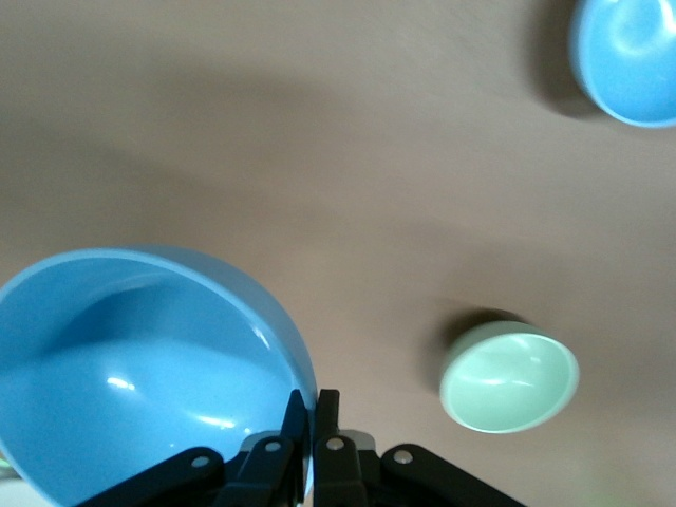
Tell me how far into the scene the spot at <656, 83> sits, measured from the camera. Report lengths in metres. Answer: 0.32 m.
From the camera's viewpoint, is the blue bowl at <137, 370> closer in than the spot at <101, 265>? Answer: No.
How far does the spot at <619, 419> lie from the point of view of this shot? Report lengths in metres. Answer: 0.51 m.
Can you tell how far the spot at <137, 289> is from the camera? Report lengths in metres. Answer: 0.18 m.
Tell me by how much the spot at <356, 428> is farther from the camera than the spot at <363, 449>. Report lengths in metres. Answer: 0.39 m.
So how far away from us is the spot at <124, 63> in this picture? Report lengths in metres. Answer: 0.32 m.
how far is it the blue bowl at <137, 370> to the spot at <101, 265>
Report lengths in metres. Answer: 0.06 m.
